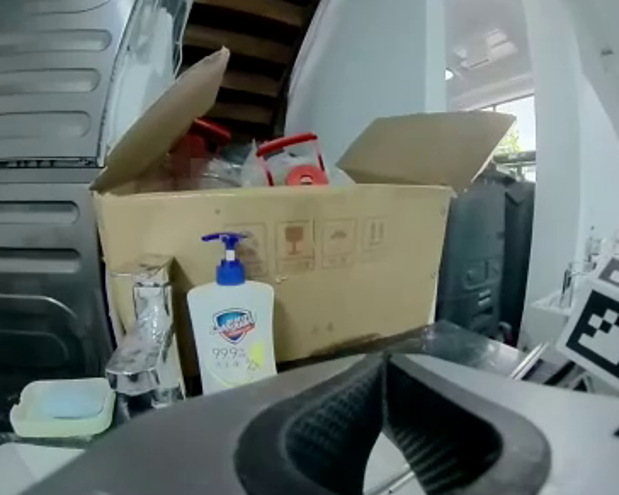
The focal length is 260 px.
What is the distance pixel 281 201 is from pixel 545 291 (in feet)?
4.493

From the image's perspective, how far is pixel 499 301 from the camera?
1.054 m

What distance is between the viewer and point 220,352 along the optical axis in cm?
27.2

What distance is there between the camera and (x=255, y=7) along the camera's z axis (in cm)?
121.3

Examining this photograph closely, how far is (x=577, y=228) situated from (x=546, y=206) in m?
0.193

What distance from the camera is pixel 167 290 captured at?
0.884ft

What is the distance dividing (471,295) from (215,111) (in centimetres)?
220.4

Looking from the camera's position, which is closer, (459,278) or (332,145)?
(459,278)

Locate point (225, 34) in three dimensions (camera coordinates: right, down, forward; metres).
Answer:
(-0.641, -1.372, 1.414)

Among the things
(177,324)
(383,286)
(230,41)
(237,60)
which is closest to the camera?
(177,324)

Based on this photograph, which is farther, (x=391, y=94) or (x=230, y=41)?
(x=230, y=41)

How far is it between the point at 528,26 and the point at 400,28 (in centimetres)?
98.3

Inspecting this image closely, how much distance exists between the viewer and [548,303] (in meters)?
0.631

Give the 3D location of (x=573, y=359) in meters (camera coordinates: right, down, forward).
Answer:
(0.185, 0.091, 0.118)

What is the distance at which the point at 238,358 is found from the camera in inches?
10.93

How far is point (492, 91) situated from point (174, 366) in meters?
3.728

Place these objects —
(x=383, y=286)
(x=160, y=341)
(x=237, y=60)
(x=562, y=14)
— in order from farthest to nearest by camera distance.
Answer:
(x=237, y=60) → (x=562, y=14) → (x=383, y=286) → (x=160, y=341)

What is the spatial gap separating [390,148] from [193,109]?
1.656 ft

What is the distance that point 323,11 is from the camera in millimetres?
1463

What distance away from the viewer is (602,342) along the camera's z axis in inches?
3.89

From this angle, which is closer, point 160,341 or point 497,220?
point 160,341

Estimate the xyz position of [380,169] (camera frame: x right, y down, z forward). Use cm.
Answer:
(18.3, -21.0, 64.6)

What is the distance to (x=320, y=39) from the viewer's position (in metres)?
1.524
